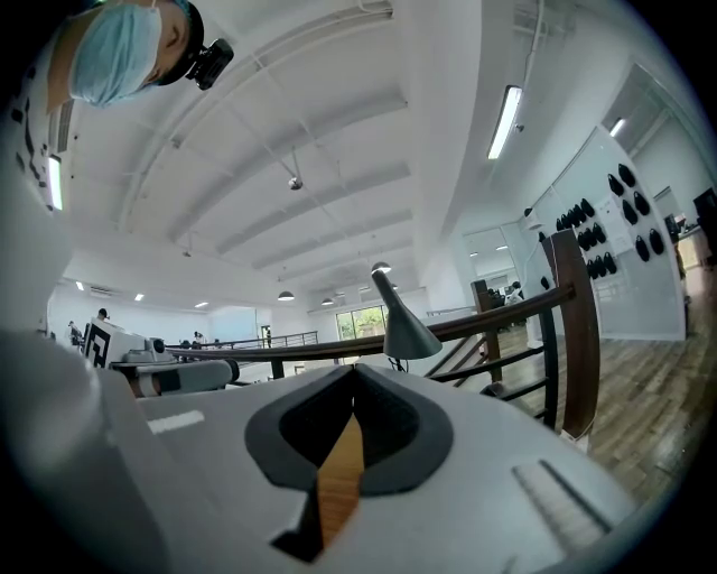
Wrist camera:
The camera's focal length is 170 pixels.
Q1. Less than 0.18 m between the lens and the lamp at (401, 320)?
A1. No

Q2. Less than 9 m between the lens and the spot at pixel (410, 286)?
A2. Yes

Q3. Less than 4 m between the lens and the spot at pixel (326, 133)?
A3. Yes

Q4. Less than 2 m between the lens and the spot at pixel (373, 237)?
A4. No

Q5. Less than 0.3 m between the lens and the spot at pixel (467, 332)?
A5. No

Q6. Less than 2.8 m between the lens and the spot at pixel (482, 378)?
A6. Yes

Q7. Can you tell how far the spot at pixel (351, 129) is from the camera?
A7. It's 2.16 m away.

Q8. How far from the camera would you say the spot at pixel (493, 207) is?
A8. The camera is 2.96 m from the spot at pixel (493, 207).

